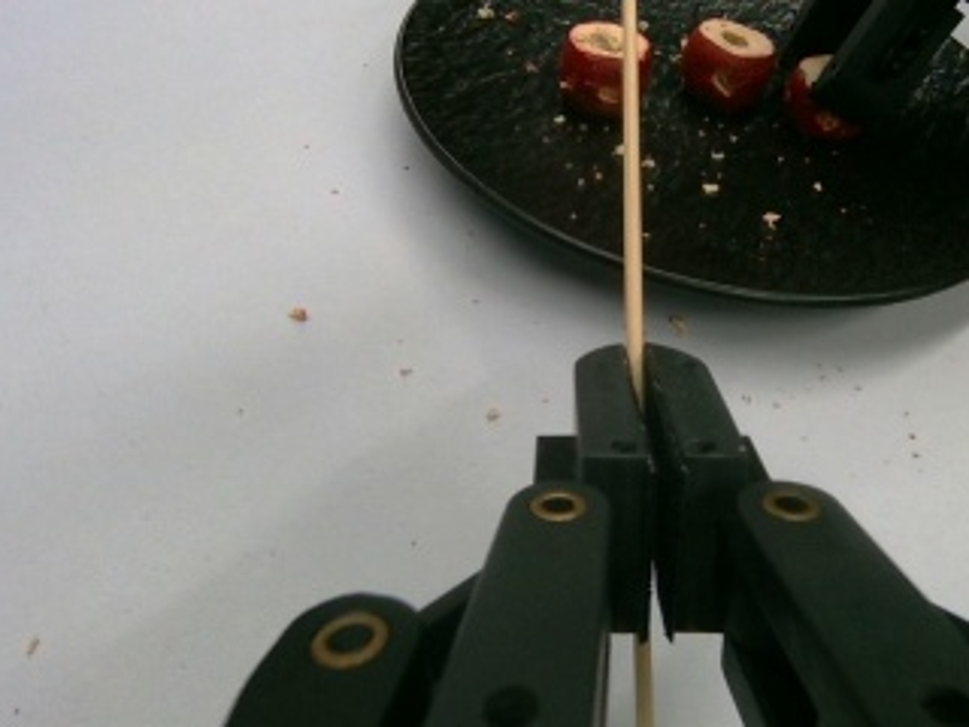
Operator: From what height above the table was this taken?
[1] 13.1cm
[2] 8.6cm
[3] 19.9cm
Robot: 1
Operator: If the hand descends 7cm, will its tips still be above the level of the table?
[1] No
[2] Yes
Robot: 1
